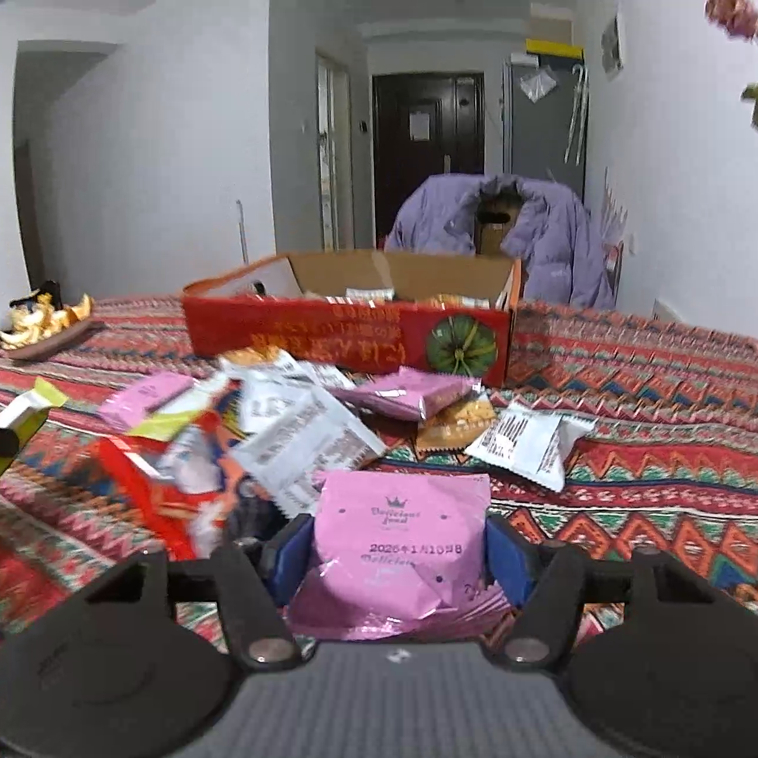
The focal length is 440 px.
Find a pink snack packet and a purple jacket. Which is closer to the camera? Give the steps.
Pink snack packet: pixel (397, 540), depth ≈ 12.7 cm
Purple jacket: pixel (556, 242), depth ≈ 100.6 cm
Depths: 12.7 < 100.6
Answer: pink snack packet
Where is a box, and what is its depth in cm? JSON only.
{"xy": [381, 337], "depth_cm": 35.6}
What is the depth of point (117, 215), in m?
2.629
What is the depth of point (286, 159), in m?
2.481
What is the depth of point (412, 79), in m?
3.522
